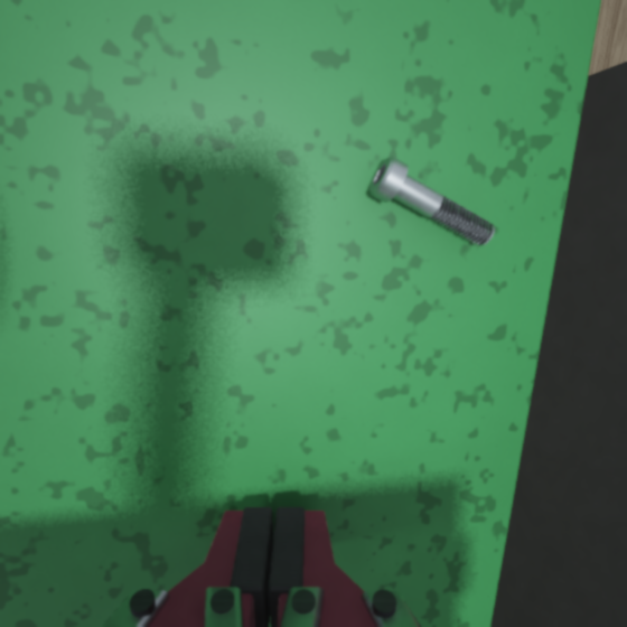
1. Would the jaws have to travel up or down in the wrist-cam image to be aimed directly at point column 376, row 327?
up
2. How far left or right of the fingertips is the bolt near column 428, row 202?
right: 3.4 centimeters
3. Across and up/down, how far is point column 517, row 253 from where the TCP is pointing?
right: 6.0 centimeters, up: 6.2 centimeters
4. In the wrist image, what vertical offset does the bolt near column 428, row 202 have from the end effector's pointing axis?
up: 7.7 centimeters
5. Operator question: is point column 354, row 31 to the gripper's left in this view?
no
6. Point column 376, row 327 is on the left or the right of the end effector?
right
